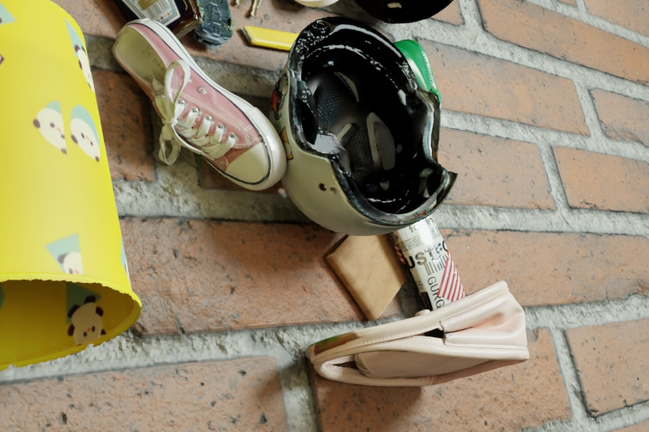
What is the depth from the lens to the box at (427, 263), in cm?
101.5
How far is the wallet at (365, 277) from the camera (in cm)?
99.1
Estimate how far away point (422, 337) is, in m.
0.823
